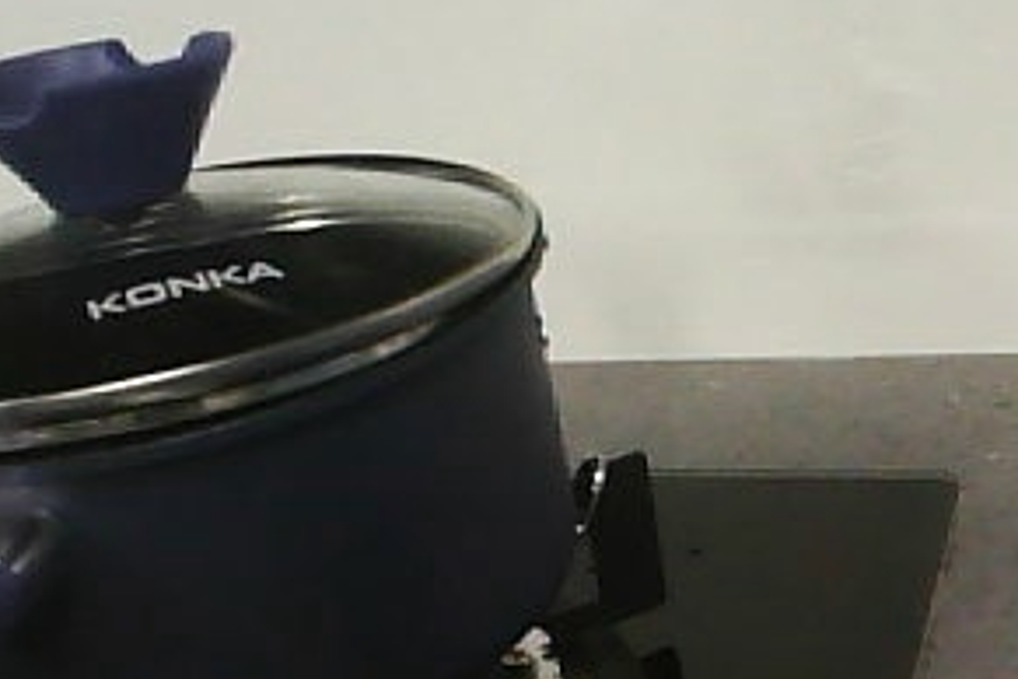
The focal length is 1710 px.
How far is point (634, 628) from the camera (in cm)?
50.9
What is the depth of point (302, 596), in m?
0.344
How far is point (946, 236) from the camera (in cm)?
63.3
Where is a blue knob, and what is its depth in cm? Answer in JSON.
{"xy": [96, 124], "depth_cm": 36.8}
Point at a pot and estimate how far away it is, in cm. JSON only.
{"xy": [180, 453], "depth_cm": 31.9}
